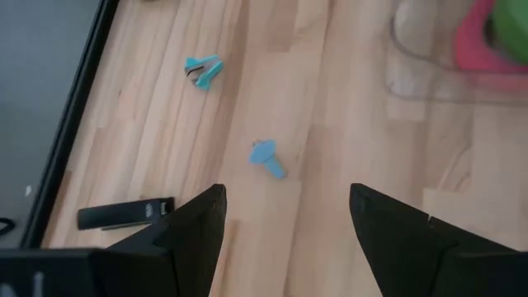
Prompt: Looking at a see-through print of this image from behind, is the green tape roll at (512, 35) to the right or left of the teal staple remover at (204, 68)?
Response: left

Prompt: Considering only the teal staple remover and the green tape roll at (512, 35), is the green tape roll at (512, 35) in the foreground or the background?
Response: the foreground

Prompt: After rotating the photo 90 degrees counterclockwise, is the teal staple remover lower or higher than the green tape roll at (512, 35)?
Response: lower

